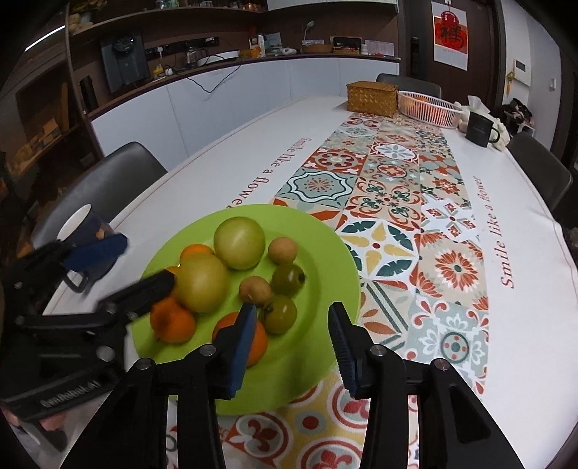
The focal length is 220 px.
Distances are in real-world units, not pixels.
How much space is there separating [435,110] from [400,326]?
0.702m

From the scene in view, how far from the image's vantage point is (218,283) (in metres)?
0.163

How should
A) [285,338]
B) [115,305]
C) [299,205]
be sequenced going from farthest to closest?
1. [299,205]
2. [285,338]
3. [115,305]

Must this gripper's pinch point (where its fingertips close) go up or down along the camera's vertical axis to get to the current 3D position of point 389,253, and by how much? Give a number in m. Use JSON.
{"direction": "up", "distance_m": 0.032}

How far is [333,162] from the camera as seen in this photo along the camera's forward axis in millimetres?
364

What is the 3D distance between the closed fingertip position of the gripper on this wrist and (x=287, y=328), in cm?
3.9

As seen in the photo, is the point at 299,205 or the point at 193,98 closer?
the point at 299,205

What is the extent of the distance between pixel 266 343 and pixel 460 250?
9.27 inches

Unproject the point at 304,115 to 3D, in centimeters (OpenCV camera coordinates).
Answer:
(3.8, -41.1, 60.0)

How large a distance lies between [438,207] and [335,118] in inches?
17.77

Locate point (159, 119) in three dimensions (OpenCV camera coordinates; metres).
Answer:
(-0.589, -0.574, 0.739)

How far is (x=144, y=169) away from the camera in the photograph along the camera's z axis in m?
0.413

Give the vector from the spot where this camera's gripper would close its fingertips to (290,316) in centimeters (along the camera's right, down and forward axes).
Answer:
(-0.2, 1.4, 3.1)

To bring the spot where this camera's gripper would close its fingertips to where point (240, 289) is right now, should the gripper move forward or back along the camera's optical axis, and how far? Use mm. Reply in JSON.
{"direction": "forward", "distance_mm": 46}

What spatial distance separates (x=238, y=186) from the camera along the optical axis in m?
0.337

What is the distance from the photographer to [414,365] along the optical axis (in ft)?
0.225

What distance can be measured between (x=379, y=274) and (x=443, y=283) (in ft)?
0.236

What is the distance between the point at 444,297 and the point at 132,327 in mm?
301

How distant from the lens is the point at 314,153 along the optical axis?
39.4 centimetres

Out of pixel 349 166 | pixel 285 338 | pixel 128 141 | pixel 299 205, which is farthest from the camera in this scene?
pixel 128 141

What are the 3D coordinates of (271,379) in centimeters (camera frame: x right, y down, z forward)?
(-1.5, 9.1, 13.6)

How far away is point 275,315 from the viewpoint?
157 mm

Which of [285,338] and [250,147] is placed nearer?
[285,338]

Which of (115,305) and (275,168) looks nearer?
(115,305)

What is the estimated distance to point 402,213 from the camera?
0.849 ft

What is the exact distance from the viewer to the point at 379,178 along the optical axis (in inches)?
12.52

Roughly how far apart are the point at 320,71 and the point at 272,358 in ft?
6.256
